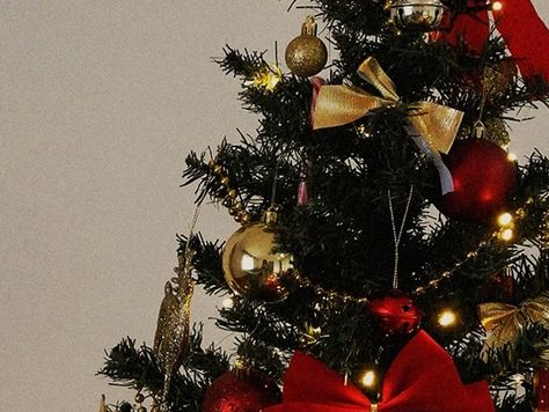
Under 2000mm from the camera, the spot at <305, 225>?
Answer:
Yep
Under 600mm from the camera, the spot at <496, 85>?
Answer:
Nope
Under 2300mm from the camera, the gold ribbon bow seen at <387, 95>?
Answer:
Yep
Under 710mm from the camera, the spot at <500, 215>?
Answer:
Nope
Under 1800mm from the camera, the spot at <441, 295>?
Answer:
Yep
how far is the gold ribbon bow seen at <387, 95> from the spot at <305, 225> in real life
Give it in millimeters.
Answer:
91
